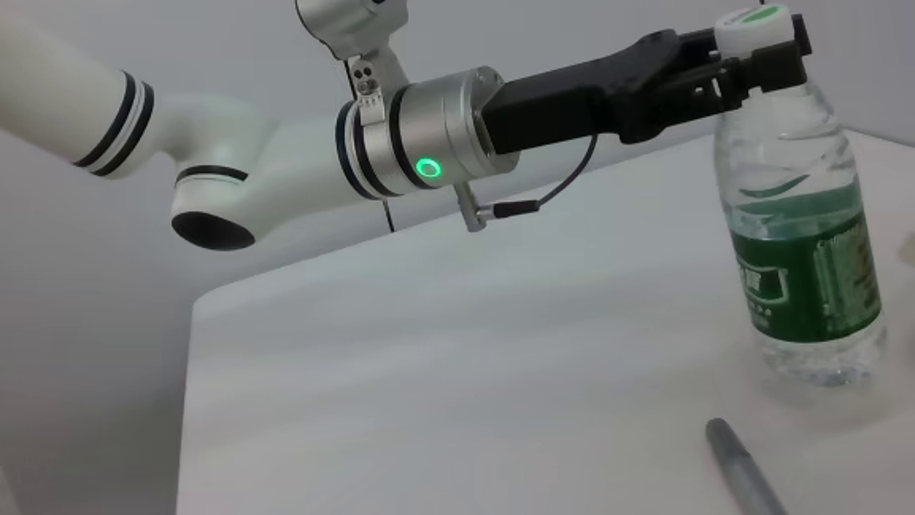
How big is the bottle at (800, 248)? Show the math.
Real span ≈ 14.6 cm
Opposite edges: (770, 93), (828, 384)
Span in the image = √((828 - 770)² + (384 - 93)²) = 297 px
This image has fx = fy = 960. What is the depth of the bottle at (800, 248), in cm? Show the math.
Distance = focal length · real span / span in the image = 960 · 14.6 / 297 = 47.2 cm
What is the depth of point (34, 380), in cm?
87.7
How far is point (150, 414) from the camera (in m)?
0.900
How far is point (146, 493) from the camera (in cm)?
92.1
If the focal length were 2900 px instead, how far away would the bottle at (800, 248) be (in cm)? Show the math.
Distance = focal length · real span / span in the image = 2900 · 14.6 / 297 = 142.6 cm
